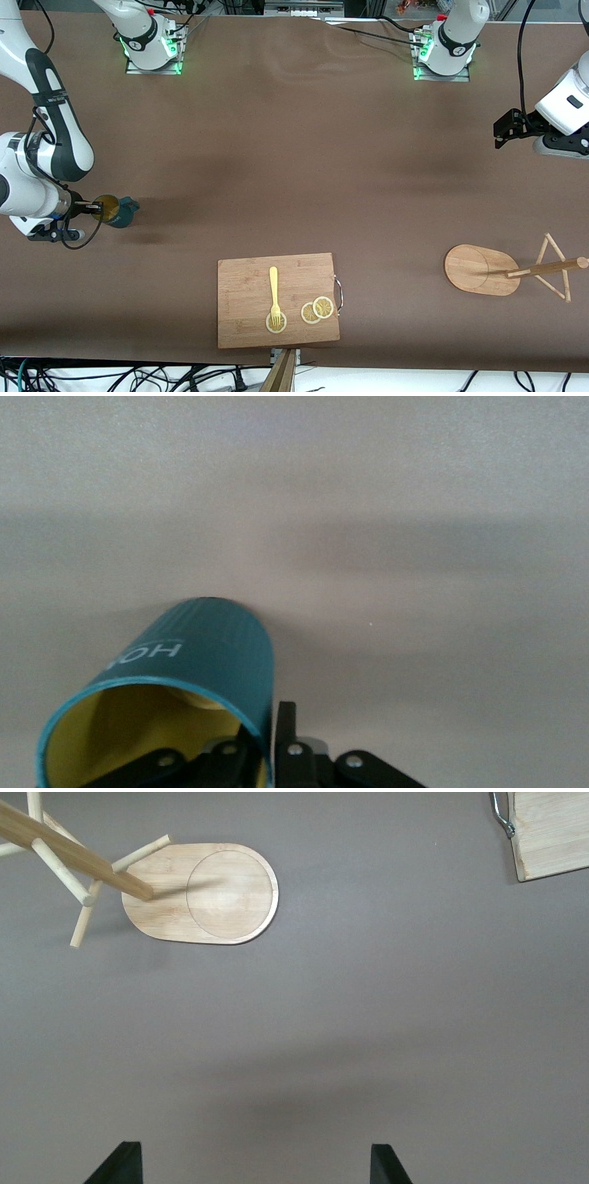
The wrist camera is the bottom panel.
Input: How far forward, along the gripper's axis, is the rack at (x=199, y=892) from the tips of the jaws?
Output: About 383mm, forward only.
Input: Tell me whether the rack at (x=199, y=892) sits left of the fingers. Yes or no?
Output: Yes
